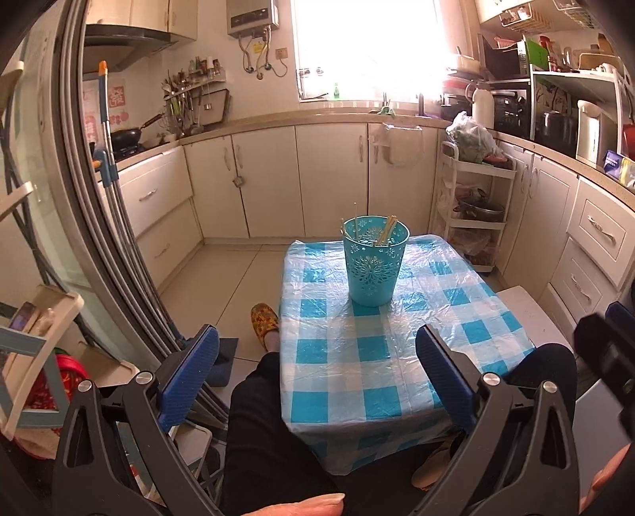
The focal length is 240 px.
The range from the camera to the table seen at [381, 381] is 0.35 meters.
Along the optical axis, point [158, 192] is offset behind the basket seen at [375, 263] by 0.64 meters.
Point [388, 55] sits 1.25 meters from the camera.
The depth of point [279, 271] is 1.35 meters.
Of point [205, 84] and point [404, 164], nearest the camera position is point [404, 164].
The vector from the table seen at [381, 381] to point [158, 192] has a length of 1.31 meters.
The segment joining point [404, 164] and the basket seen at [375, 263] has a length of 0.83 meters.
